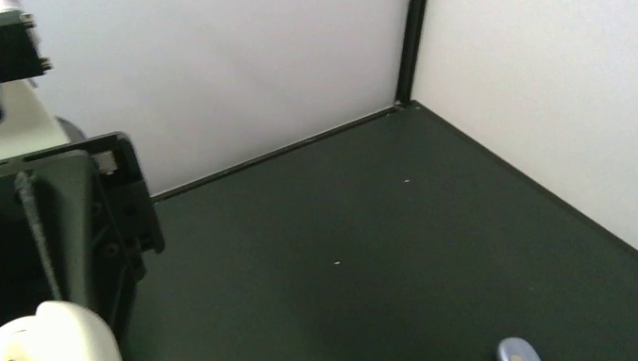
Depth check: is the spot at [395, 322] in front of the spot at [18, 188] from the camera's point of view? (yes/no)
no
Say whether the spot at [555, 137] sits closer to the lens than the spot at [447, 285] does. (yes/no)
no
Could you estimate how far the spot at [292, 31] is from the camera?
roughly 746 mm
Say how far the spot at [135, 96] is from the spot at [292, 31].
roughly 299 mm
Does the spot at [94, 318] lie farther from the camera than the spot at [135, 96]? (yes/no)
no
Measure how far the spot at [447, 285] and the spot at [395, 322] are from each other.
roughly 102 mm
